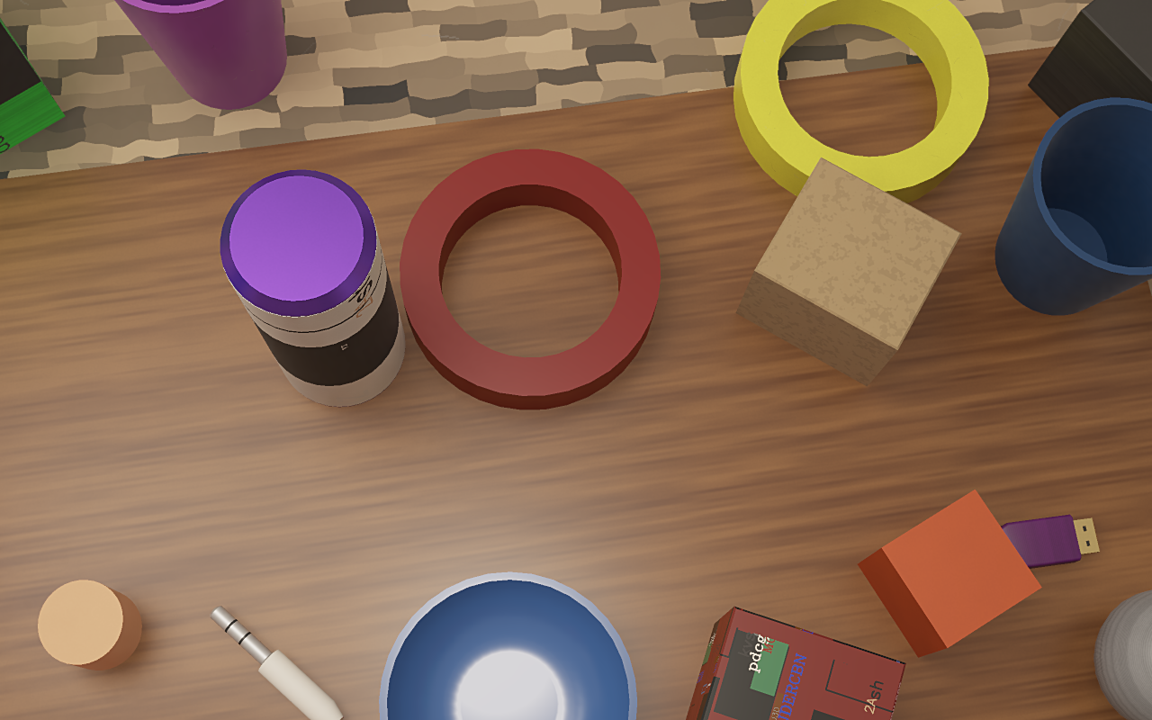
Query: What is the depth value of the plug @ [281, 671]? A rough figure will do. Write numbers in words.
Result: Fifty-nine centimetres.
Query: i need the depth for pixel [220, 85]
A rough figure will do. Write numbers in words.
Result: Sixty-four centimetres.
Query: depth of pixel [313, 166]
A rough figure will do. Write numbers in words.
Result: Sixty-six centimetres.
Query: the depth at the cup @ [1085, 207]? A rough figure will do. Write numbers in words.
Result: Sixty-five centimetres.
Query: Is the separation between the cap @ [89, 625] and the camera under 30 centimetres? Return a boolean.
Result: False
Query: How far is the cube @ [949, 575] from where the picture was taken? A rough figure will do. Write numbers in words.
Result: Fifty-seven centimetres.
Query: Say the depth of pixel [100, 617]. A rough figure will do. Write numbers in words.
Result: Fifty-seven centimetres.
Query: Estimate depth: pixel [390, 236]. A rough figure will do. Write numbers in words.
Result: Sixty-five centimetres.
